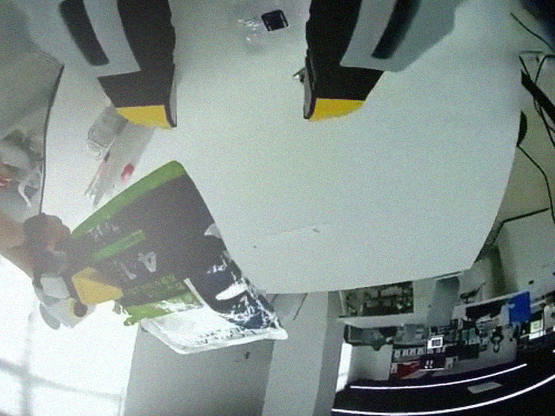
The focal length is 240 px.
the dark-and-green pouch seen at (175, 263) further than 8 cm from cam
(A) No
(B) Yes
B
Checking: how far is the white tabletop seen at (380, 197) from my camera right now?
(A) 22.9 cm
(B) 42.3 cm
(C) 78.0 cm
B
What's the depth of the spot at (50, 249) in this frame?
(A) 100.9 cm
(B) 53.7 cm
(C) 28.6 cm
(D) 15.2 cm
D
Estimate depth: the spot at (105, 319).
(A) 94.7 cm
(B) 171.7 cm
B
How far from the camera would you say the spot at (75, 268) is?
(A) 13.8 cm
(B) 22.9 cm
A
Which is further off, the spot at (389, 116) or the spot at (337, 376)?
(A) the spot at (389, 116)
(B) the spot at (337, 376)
B
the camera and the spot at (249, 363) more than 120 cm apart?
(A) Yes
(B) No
A
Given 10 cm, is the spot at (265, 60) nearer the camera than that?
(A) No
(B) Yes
A
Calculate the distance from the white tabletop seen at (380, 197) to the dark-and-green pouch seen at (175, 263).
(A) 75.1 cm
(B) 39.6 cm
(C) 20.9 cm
B
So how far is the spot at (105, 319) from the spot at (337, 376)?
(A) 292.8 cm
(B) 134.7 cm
A
